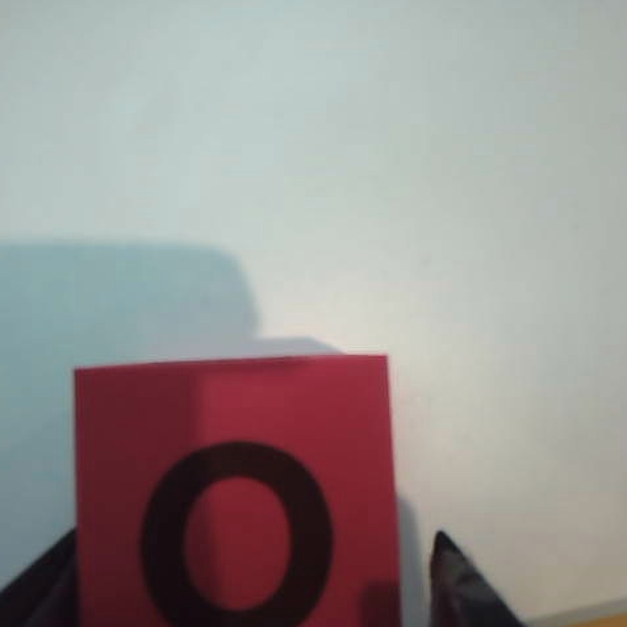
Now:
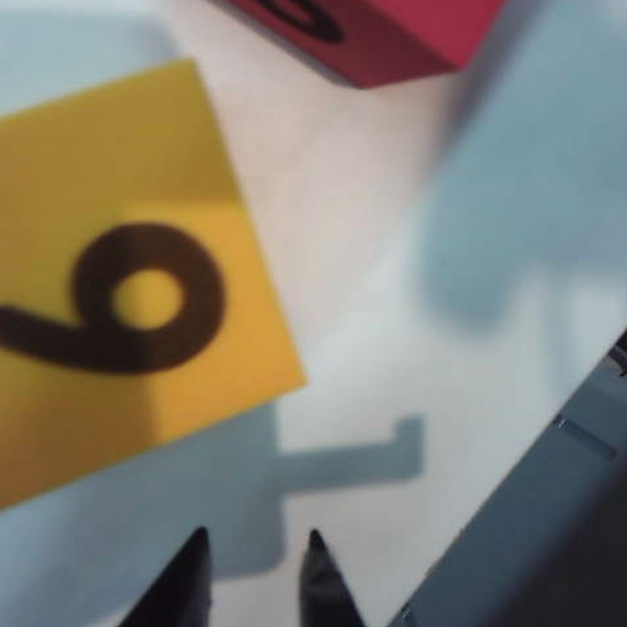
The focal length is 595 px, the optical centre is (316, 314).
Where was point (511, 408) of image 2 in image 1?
out of view
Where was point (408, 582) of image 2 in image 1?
out of view
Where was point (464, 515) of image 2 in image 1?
out of view
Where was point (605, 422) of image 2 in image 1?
out of view
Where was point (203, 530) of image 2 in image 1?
on the gripper
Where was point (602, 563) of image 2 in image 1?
out of view
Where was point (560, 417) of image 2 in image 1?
out of view
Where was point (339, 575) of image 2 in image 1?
on the gripper
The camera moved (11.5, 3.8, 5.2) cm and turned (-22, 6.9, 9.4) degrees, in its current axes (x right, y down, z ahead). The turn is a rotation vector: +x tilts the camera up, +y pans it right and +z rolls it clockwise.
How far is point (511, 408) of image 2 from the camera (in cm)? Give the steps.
Match in image 1: out of view, so can't triangulate
Estimated depth ≈ 16.5 cm
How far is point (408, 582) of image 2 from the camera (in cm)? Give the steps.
Match in image 1: out of view, so can't triangulate
Estimated depth ≈ 17.5 cm
